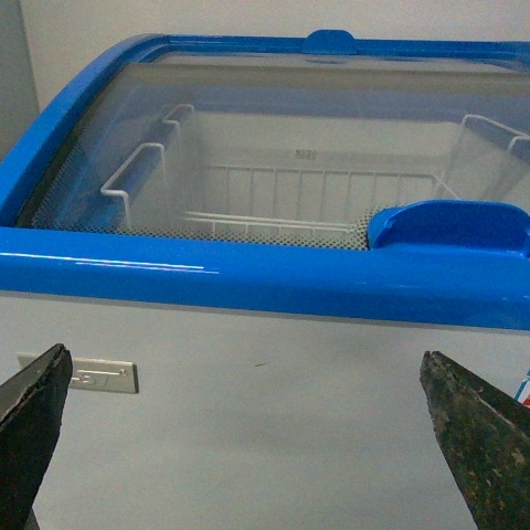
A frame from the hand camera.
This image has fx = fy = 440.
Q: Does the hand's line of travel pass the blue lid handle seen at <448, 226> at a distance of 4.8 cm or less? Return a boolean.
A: False
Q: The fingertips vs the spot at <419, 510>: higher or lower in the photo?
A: Higher.
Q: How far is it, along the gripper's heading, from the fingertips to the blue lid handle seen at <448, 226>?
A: 5.1 in.
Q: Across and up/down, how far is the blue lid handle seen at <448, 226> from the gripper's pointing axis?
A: Right by 4.6 in, down by 0.9 in.
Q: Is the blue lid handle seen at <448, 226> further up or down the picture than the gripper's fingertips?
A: Up.
